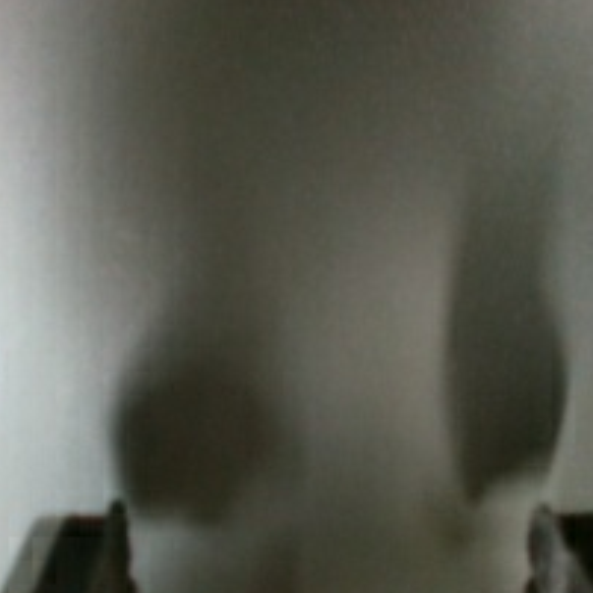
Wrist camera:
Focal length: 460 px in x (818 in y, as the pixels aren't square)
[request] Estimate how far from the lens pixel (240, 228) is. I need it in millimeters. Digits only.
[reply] 75
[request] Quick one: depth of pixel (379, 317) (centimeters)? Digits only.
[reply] 8.0
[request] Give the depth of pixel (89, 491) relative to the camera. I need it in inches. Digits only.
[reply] 3.5
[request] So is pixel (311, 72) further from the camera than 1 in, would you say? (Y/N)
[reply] Y
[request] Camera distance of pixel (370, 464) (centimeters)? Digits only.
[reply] 8.7
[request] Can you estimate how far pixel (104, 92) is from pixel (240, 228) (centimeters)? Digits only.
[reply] 2.3
